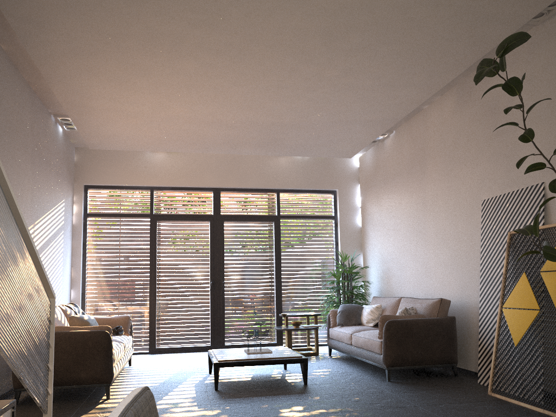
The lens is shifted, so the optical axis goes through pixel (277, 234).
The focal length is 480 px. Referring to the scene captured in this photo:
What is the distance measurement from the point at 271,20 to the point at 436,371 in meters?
4.50

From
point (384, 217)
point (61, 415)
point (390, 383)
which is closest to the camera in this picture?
point (61, 415)

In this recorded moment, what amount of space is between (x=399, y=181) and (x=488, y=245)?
251 centimetres

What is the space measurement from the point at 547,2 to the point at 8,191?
4339 mm

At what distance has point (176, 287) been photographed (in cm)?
848

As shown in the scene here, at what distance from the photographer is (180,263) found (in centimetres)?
855

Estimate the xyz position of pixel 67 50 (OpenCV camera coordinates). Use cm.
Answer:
(-205, -180, 469)

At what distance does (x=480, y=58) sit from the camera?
17.4 feet

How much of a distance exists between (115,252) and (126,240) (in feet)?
0.90

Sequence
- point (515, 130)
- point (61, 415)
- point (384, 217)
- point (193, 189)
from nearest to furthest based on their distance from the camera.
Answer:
point (61, 415)
point (515, 130)
point (384, 217)
point (193, 189)

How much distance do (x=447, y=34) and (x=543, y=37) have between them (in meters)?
0.91

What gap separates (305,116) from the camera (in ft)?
21.8

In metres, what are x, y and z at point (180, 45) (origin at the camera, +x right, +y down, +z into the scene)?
(-0.94, -1.83, 4.65)

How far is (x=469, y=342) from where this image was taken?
570 centimetres

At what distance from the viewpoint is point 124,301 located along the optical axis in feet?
27.2

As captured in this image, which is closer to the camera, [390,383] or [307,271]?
[390,383]

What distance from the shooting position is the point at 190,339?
843cm

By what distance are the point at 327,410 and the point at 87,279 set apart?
548cm

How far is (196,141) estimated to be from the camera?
7.65 metres

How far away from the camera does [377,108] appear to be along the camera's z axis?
639 centimetres

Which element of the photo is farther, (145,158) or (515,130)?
(145,158)

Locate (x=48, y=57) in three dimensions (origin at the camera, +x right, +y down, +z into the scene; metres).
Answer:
(-2.31, -1.78, 4.83)
